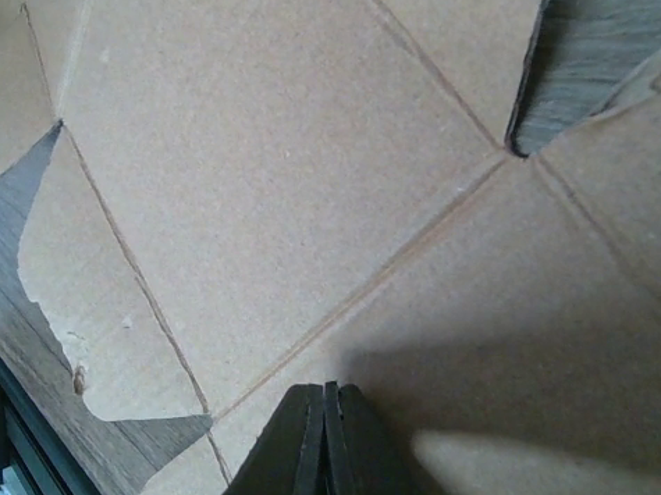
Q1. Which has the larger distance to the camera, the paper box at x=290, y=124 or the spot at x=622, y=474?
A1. paper box at x=290, y=124

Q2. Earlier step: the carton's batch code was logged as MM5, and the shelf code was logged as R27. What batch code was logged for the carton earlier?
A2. The carton's batch code was logged as MM5.

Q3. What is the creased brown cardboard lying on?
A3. The cardboard is lying on a grey surface with a wood-grain look.

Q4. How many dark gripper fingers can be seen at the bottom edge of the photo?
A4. Two dark gripper fingers can be seen.

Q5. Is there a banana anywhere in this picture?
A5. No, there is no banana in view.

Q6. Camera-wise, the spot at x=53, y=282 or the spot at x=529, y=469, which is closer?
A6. spot at x=529, y=469

